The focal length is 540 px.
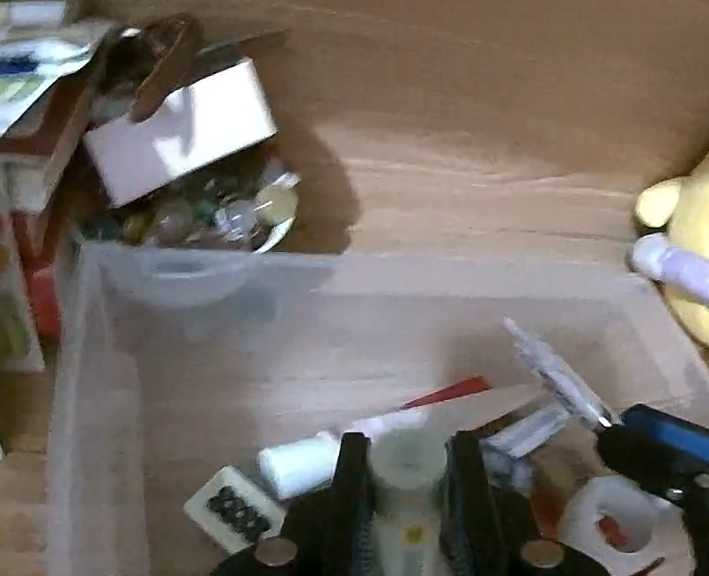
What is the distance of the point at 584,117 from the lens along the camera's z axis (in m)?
0.329

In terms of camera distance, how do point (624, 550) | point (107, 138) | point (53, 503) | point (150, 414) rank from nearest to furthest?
point (53, 503) → point (624, 550) → point (107, 138) → point (150, 414)

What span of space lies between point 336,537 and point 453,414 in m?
0.157

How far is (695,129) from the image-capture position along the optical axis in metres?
0.350

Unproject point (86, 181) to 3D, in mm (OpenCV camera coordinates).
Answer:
(-114, -45, 206)

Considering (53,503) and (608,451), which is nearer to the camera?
(53,503)

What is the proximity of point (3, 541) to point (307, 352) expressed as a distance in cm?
15.6

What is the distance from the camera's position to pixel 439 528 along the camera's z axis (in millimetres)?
109

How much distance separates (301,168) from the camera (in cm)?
31.3

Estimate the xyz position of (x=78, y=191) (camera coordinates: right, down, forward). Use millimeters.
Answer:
(-117, -41, 206)

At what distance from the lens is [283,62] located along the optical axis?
264mm

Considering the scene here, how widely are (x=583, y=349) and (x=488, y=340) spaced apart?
6.7 centimetres

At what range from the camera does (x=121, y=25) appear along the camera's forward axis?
0.736 feet

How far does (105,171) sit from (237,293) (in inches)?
2.96

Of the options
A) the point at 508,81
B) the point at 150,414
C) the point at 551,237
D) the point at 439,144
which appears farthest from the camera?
the point at 551,237

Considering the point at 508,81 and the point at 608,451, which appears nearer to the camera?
the point at 608,451

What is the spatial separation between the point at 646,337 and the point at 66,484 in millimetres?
256

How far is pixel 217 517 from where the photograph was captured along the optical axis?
6.91 inches

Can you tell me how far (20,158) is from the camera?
149 mm

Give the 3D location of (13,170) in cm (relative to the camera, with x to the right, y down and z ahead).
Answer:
(-11.9, -4.1, 15.8)

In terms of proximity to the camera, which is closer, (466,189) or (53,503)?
(53,503)

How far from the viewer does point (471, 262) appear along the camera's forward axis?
0.216 meters
